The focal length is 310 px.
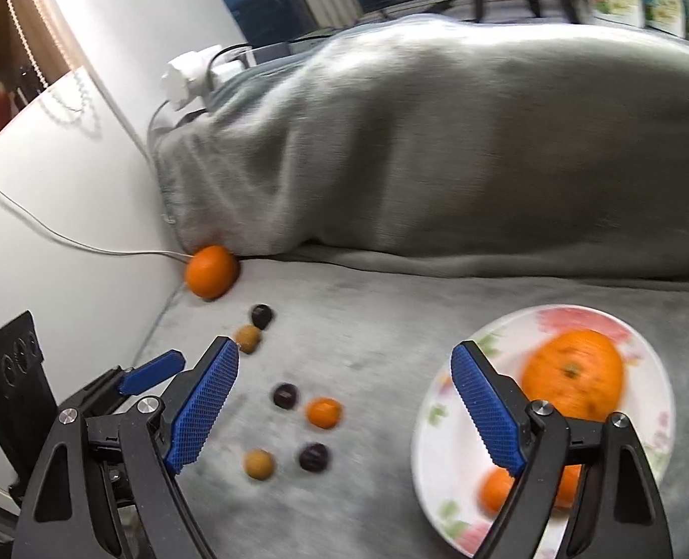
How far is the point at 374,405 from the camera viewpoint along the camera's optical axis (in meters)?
0.228

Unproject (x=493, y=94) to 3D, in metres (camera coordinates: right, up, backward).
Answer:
(0.085, 0.103, -0.136)

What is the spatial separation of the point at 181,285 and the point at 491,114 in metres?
0.478

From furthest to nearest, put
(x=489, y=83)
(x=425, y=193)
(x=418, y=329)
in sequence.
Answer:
(x=418, y=329)
(x=425, y=193)
(x=489, y=83)

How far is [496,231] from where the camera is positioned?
0.225m

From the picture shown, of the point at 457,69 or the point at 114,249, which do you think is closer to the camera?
the point at 457,69

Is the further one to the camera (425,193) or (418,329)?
(418,329)

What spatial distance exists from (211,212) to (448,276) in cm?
30.0

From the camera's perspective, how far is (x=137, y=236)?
0.385 meters

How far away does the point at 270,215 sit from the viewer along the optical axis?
31.2cm

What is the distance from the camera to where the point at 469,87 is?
142 millimetres

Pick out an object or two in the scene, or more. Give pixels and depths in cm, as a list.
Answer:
- white floral plate (445, 450): 16.8 cm
- large orange (572, 377): 12.8 cm

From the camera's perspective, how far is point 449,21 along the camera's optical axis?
14.5 cm

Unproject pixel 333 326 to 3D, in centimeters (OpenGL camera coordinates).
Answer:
(-1.0, -4.5, -29.2)

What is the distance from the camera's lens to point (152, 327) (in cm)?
41.7

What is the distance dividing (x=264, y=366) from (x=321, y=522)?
16.3cm

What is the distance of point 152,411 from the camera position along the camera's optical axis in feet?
0.220

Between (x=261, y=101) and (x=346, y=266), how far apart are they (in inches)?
7.59
